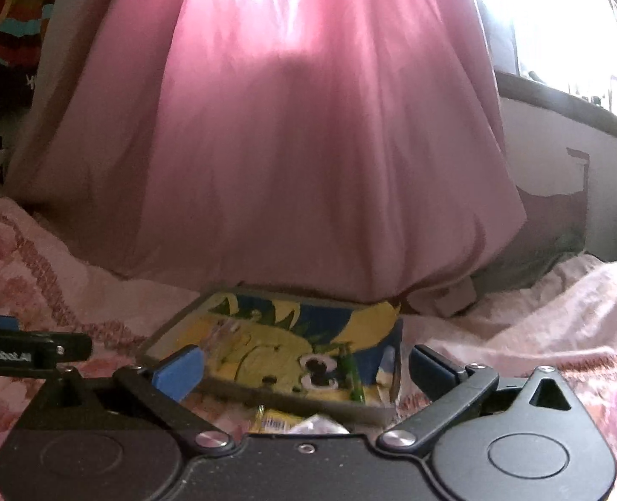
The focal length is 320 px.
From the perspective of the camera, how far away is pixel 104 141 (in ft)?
2.37

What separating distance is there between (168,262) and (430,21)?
854 mm

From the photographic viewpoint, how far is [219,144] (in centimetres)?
69.0

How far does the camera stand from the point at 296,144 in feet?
2.26

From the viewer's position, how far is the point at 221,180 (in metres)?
0.71

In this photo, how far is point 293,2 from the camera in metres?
0.63

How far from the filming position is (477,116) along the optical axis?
20.94 inches

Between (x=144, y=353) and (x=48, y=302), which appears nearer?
(x=144, y=353)

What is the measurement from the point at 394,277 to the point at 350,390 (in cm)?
29.3

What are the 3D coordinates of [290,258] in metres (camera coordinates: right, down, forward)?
(-0.040, 0.017, 0.693)

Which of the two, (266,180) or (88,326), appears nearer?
(88,326)

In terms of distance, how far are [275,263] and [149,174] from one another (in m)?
0.39

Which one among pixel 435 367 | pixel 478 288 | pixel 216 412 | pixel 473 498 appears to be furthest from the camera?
pixel 478 288

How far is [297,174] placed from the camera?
0.70 m

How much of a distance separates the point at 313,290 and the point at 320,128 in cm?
34.6

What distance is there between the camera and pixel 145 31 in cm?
62.0

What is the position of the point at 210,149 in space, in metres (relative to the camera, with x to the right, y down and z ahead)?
(-0.225, -0.237, 0.693)
